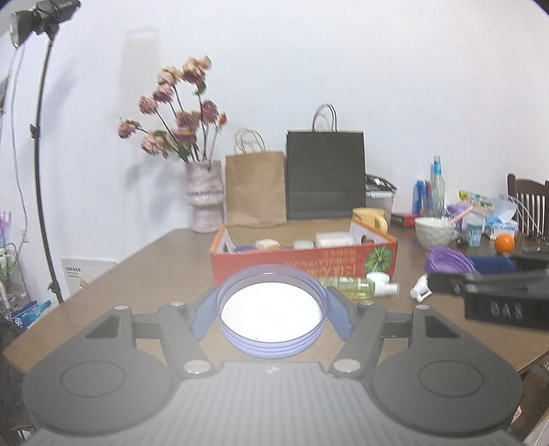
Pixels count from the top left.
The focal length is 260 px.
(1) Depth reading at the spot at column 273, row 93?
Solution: 82.5cm.
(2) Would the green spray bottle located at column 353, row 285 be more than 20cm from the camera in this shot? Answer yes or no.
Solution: Yes.
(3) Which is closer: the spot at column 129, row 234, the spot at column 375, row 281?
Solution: The spot at column 375, row 281.
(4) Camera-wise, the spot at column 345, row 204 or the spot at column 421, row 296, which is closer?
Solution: The spot at column 421, row 296.
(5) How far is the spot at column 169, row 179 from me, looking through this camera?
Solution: 91.3cm.
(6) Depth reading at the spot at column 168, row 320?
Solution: 8.4cm.
